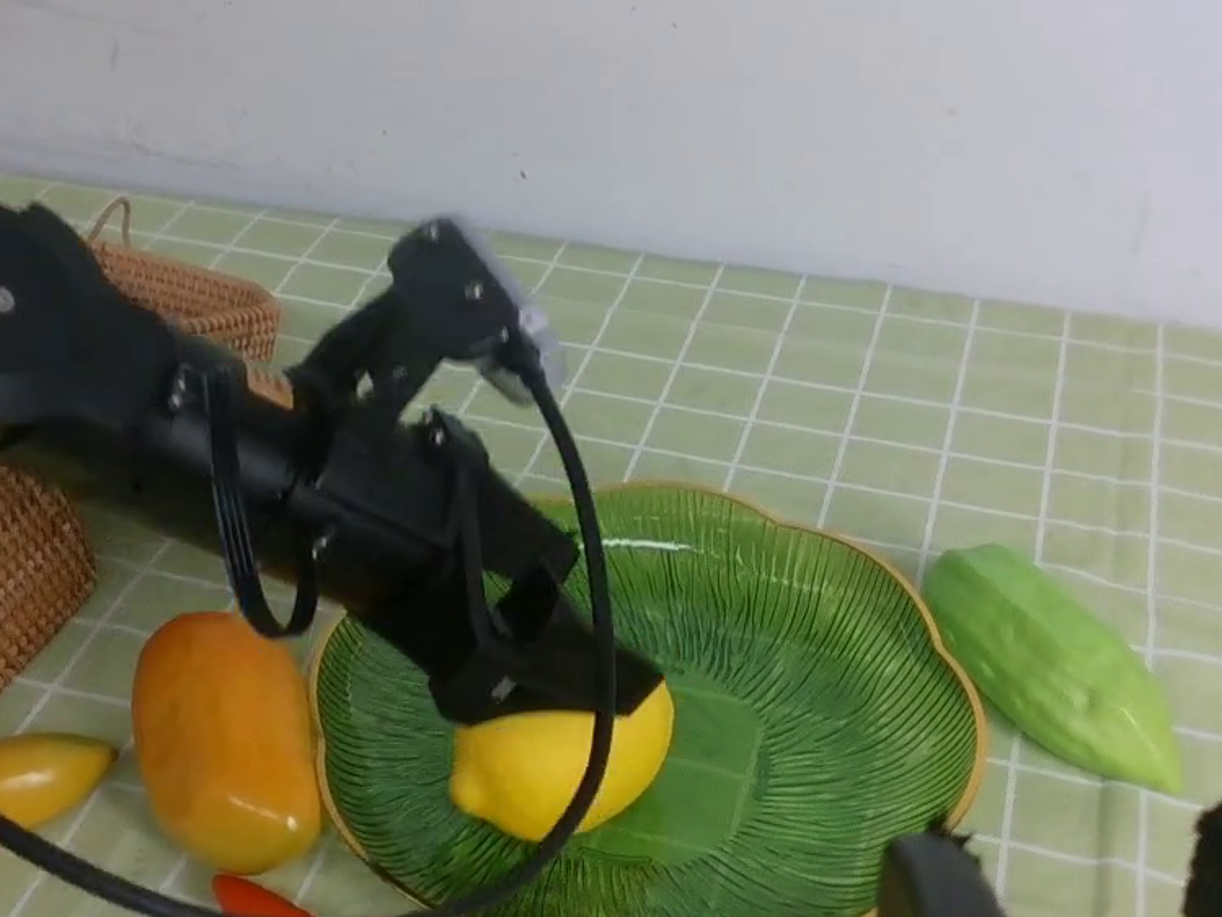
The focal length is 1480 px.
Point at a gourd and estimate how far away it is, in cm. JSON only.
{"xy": [1061, 674], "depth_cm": 56.3}
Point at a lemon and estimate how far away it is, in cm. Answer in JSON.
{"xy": [516, 775], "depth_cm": 49.5}
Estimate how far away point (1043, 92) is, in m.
0.753
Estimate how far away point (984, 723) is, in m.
0.547
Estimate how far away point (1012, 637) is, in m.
0.580
